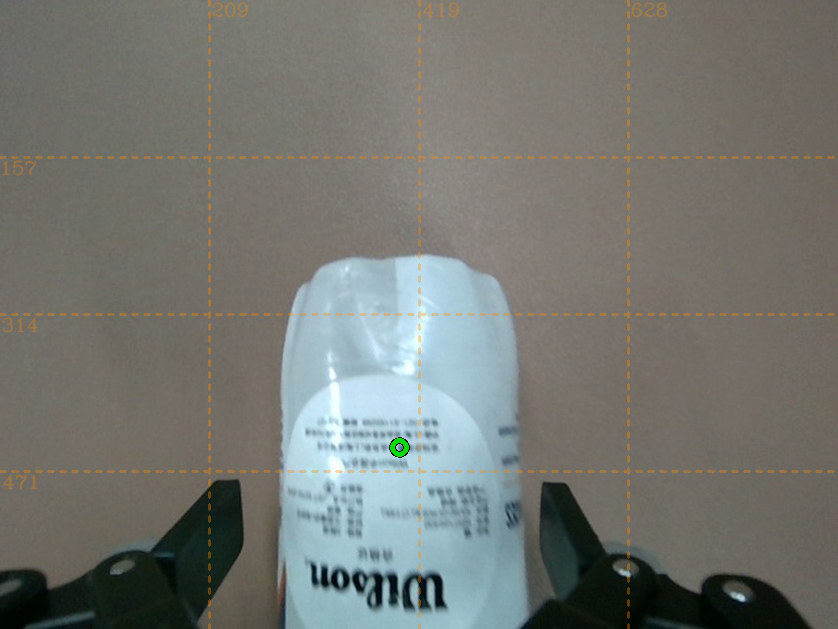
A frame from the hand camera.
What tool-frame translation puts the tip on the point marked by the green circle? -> right 0.4 cm, up 3.3 cm, back 3.1 cm
